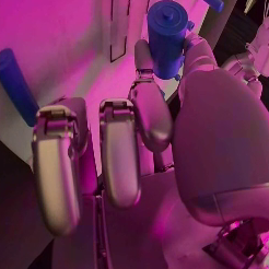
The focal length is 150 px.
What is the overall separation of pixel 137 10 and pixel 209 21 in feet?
1.070

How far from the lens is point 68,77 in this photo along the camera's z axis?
124 mm

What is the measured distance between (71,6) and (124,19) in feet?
0.147

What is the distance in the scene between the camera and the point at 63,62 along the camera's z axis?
0.364ft

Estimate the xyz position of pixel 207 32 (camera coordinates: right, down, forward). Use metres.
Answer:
(0.211, -0.241, 0.352)

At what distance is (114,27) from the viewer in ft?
0.355

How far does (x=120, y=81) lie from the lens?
190mm

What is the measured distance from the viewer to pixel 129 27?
0.389 ft

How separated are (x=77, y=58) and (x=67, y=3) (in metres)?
0.042

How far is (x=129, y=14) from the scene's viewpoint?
10.7cm

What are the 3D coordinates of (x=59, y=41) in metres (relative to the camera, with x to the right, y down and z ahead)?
(-0.059, -0.050, 0.095)

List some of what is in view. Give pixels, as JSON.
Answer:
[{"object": "blue block", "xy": [166, 34]}, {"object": "blue bar", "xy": [11, 84]}]

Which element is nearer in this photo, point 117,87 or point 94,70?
point 94,70

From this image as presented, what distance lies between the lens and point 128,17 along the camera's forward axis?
0.356 feet

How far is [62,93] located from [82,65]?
28 millimetres

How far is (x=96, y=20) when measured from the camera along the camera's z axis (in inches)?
4.12
